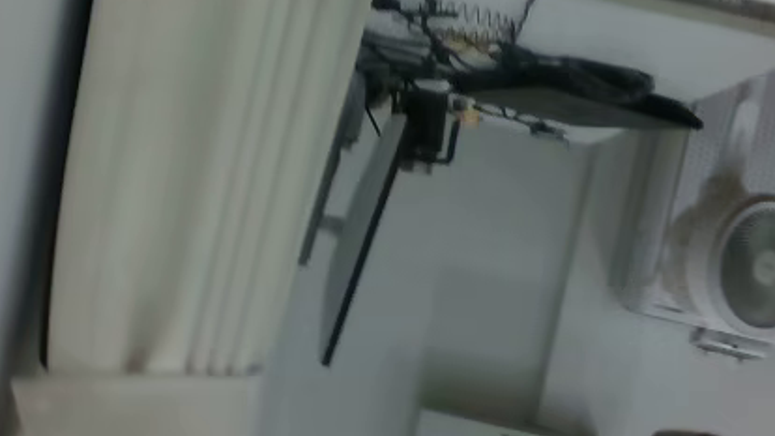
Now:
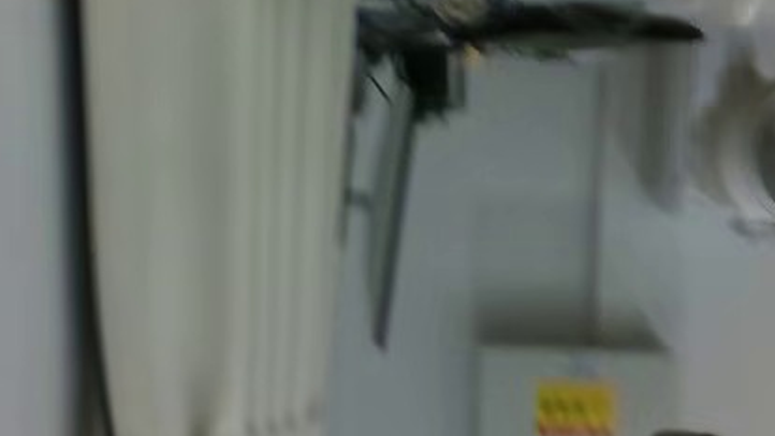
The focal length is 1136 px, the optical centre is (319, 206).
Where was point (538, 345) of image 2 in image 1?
[477, 417]
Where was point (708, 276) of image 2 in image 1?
[657, 381]
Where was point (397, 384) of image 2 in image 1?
[331, 430]
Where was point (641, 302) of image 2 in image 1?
[586, 394]
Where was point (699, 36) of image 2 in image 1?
[698, 126]
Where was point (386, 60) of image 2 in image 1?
[384, 98]
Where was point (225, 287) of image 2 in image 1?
[193, 214]
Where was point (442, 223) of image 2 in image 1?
[407, 278]
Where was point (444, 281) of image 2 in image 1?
[397, 336]
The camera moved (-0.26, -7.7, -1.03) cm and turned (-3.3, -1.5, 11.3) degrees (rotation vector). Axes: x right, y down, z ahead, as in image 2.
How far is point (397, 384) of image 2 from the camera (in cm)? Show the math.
In image 1: (331, 430)
Lens distortion: small
Without the rotation = (331, 430) rotated by (3.3, 1.5, -11.3) degrees = (397, 354)
Shift in y = 354 - 384 = -30 px
Pixels from centre = 354 - 206 = 148 px
Depth = (focal length × move down - pixels from centre × move ahead) / shift = (1136 × (-7.7) - 148 × (-1.03)) / (-30) = (-8747.2 - (-152.44)) / (-30) = -8594.76 / (-30) = 286.5 cm
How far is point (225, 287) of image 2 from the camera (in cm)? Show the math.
In image 1: (193, 214)
Lens distortion: small
Without the rotation = (193, 214) rotated by (3.3, 1.5, -11.3) degrees = (220, 171)
Shift in y = 171 - 287 = -116 px
Pixels from centre = 171 - 206 = -35 px
Depth = (focal length × move down - pixels from centre × move ahead) / shift = (1136 × (-7.7) - (-35) × (-1.03)) / (-116) = (-8747.2 - 36.05) / (-116) = -8783.25 / (-116) = 75.7 cm
